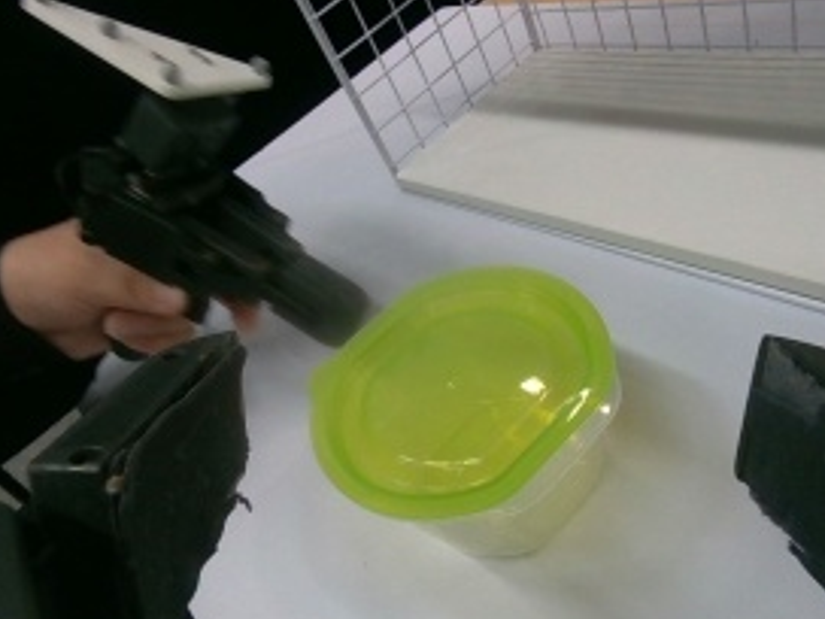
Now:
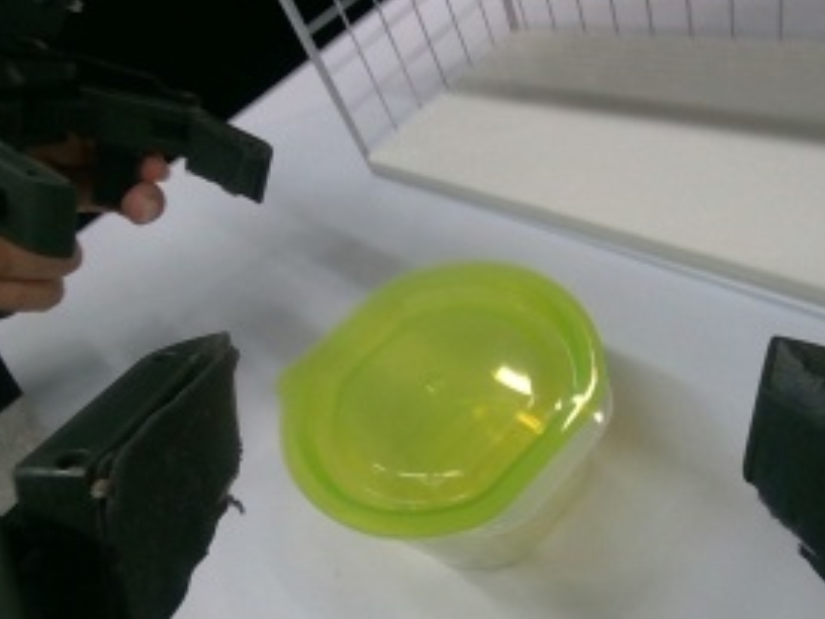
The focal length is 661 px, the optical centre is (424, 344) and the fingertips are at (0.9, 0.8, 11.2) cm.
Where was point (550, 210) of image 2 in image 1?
[568, 219]
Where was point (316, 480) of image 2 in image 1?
[343, 469]
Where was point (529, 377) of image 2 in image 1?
[542, 373]
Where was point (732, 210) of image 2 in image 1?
[744, 214]
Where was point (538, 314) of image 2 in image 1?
[552, 315]
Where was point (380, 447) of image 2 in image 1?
[405, 438]
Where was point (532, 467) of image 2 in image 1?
[542, 455]
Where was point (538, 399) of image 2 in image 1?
[550, 393]
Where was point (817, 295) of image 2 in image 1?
out of view
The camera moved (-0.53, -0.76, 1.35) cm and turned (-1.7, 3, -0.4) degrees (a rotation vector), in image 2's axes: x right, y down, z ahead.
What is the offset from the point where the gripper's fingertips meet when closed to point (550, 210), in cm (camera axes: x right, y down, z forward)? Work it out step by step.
Match in image 1: (568, 219)
Lens distortion: small
Without the rotation = (568, 219) rotated by (1.7, -3, 0.4) degrees = (534, 201)
Disparity in x = 534 − 550 = -16 px
Pixels from centre = 534 − 424 = 110 px
Depth = (focal length × move right − pixels from centre × move ahead) ÷ disparity = (661 × (-0.53) − 110 × 1.35) ÷ (-16) = (-350.33 − 148.5) ÷ (-16) = -498.83 ÷ (-16) = 31.2 cm
Right of the camera = (x − centre x) × depth ÷ focal length = (550 − 424) × 31.2 ÷ 661 = 5.9 cm
Down from the camera = (y − centre y) × depth ÷ focal length = (210 − 344) × 31.2 ÷ 661 = -6.3 cm
Offset = (right, down, depth) − fingertips = (5.9, -6.3, 31.2) − (0.9, 0.8, 11.2) = (5.0, -7.1, 20.0) cm
Is that point where the fingertips would close? no
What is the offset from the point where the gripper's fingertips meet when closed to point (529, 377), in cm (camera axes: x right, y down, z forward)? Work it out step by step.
Match in image 1: (542, 373)
Lens distortion: small
Without the rotation = (542, 373) rotated by (1.7, -3, 0.4) degrees = (506, 354)
Disparity in x = 506 − 529 = -23 px
Pixels from centre = 506 − 424 = 82 px
Depth = (focal length × move right − pixels from centre × move ahead) ÷ disparity = (661 × (-0.53) − 82 × 1.35) ÷ (-23) = (-350.33 − 110.7) ÷ (-23) = -461.03 ÷ (-23) = 20.0 cm
Right of the camera = (x − centre x) × depth ÷ focal length = (529 − 424) × 20.0 ÷ 661 = 3.2 cm
Down from the camera = (y − centre y) × depth ÷ focal length = (377 − 344) × 20.0 ÷ 661 = 1.0 cm
Offset = (right, down, depth) − fingertips = (3.2, 1.0, 20.0) − (0.9, 0.8, 11.2) = (2.3, 0.2, 8.8) cm
Is that point where the fingertips would close? no
